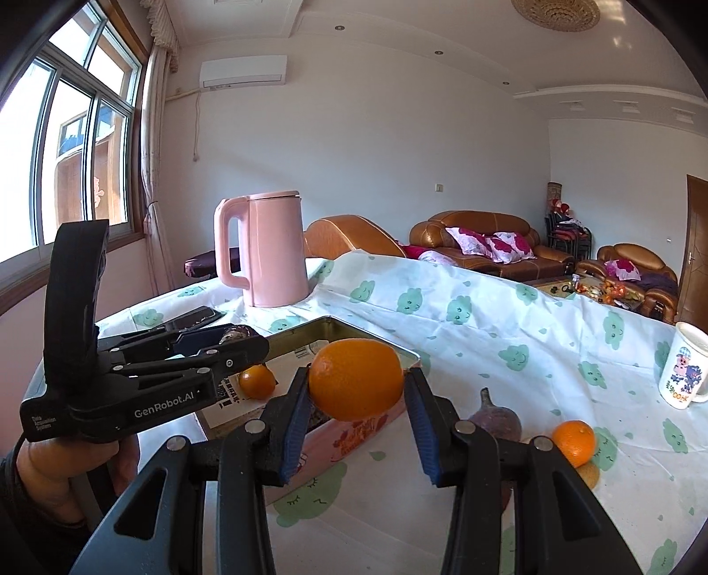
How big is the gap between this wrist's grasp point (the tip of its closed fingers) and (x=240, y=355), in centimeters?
8.3

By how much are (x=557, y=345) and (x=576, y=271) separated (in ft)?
10.90

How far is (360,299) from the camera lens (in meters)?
0.52

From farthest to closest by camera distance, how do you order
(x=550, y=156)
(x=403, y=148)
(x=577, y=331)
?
(x=550, y=156) → (x=403, y=148) → (x=577, y=331)

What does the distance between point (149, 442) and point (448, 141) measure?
11.346 ft

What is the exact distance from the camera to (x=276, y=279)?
0.49m

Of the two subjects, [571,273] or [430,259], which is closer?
[430,259]

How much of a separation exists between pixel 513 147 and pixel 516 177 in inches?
18.48

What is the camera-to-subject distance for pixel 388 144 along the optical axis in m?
2.45

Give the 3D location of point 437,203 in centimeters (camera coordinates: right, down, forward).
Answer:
(91.6, -116.0, 285.8)

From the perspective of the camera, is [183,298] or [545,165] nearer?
[183,298]

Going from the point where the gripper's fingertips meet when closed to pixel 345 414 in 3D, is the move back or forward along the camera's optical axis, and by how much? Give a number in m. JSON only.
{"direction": "back", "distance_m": 0.028}

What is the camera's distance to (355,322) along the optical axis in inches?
16.14

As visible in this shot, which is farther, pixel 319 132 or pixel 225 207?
pixel 319 132

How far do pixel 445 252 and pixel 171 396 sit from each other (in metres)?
2.44

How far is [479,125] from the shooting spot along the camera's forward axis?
8.859 feet

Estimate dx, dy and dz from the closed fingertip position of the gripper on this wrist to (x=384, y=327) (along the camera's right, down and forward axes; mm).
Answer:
(40, -1, 289)

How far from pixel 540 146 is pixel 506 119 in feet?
3.12

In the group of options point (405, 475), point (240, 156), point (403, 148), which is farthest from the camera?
point (403, 148)

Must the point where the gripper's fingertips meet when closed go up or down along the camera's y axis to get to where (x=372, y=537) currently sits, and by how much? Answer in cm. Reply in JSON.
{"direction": "down", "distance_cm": 11.6}

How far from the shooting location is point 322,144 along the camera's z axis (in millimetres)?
2238

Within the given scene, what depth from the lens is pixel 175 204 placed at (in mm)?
1895

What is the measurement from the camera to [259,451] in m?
0.07

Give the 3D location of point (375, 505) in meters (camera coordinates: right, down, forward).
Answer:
(0.013, 0.142, 0.154)

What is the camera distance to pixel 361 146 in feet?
7.78

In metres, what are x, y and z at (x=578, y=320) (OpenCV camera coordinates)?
(0.352, 0.024, 0.327)

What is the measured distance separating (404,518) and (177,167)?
2.68m
